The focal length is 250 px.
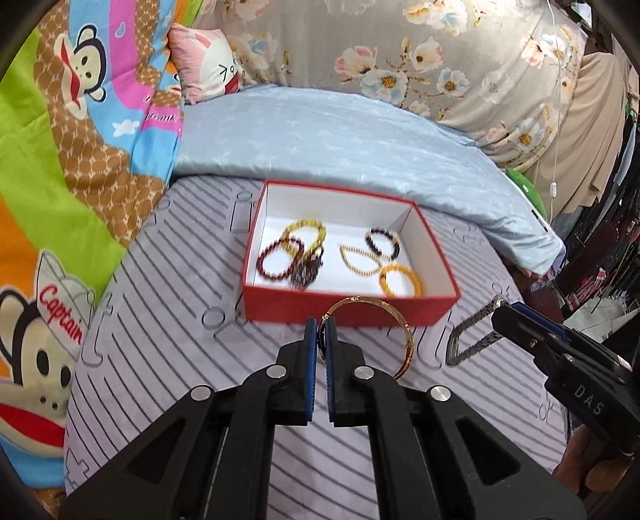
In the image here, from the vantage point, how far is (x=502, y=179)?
842 millimetres

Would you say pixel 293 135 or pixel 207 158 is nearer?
pixel 207 158

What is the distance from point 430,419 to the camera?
5.7 centimetres

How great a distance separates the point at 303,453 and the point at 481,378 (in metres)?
0.231

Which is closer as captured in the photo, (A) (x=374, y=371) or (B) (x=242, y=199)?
(A) (x=374, y=371)

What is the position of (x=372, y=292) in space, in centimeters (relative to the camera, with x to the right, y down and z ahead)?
(6.6, 4.1, 30.4)

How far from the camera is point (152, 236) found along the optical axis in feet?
0.965

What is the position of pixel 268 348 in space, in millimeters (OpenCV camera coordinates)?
(-52, 89, 232)

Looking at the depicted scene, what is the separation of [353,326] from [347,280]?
0.067 meters

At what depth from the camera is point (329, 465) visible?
0.162 meters

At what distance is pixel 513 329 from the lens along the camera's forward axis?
4.55 inches

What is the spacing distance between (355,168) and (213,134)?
1.103 ft

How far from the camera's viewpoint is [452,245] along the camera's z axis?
409 mm

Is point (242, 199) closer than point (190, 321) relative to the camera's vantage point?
No

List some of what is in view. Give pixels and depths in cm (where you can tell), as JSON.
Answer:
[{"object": "gold bangle", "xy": [403, 321]}, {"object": "pale blue pillow", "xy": [340, 136], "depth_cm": 59.0}, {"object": "striped sheet", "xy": [168, 360], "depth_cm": 19.5}, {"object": "cartoon-monkey blanket", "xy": [60, 168]}, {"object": "red box", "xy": [348, 316], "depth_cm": 24.7}]

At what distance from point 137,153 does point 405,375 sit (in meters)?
0.563

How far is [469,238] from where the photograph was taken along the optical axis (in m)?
0.441

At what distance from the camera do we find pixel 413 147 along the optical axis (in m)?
0.686
